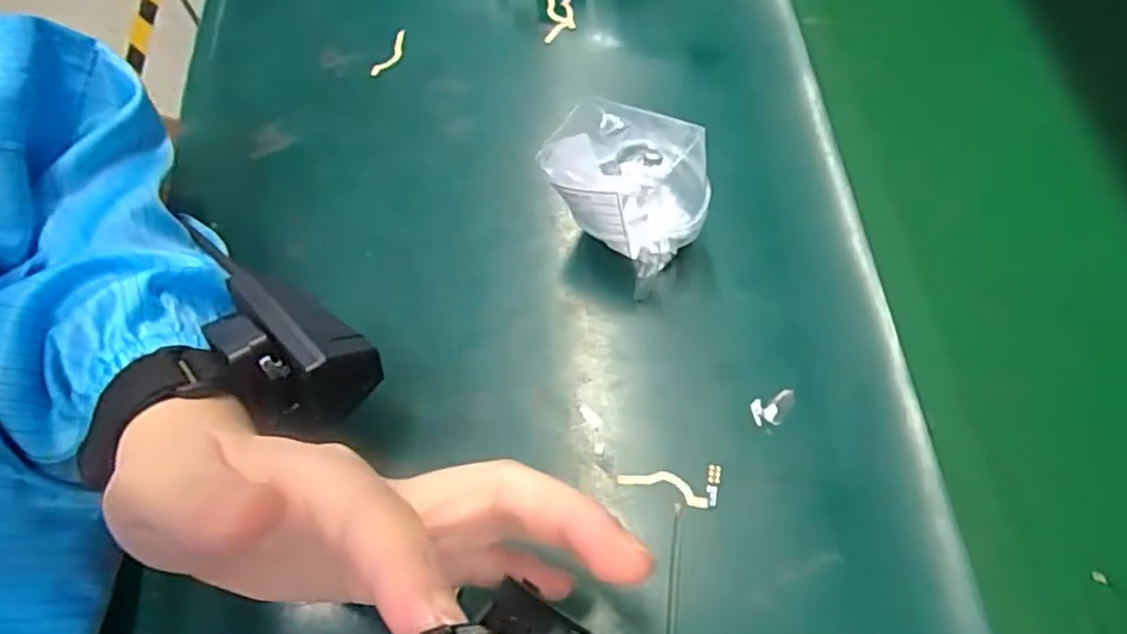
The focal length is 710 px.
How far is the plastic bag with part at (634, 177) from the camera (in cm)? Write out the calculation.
Edge pixels: (567, 115), (702, 228)
Actual size ≈ 8.1 cm
Apparent size = √((702 - 567)² + (228 - 115)²) = 176 px
Depth = focal length · actual size / apparent size = 710 · 8.1 / 176 = 32.7 cm
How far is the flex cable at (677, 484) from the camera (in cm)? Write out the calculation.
Edge pixels: (616, 481), (721, 481)
Actual size ≈ 4.3 cm
Apparent size = 721 - 616 = 105 px
Depth = focal length · actual size / apparent size = 710 · 4.3 / 105 = 29.1 cm
